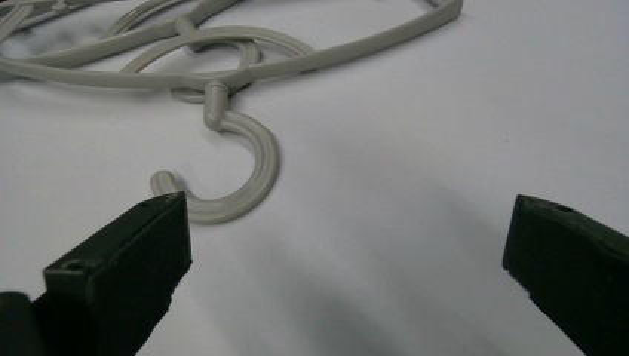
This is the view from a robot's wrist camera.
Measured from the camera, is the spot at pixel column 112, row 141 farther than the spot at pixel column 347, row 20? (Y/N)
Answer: N
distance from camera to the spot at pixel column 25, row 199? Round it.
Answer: 7 in
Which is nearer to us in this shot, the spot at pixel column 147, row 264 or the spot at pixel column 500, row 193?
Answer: the spot at pixel column 147, row 264
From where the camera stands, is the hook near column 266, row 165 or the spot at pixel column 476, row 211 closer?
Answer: the spot at pixel column 476, row 211
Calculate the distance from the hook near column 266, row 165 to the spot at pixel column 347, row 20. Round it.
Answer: 5 in
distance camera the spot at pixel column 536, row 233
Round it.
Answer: 3 in
